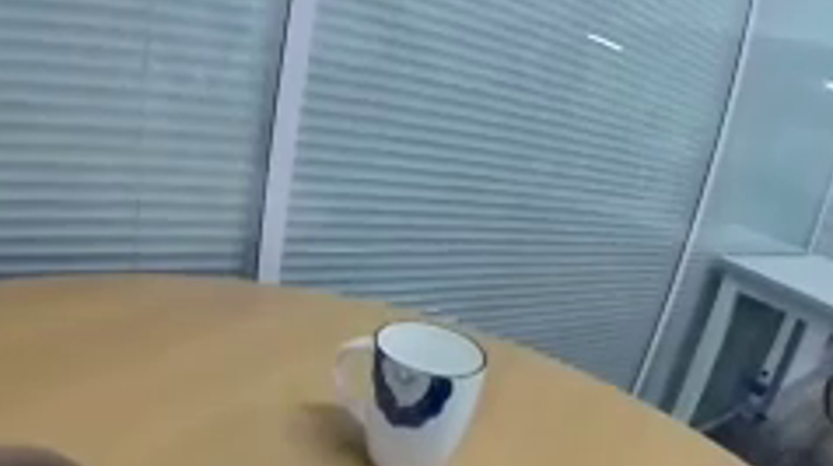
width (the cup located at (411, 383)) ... 0.09 meters
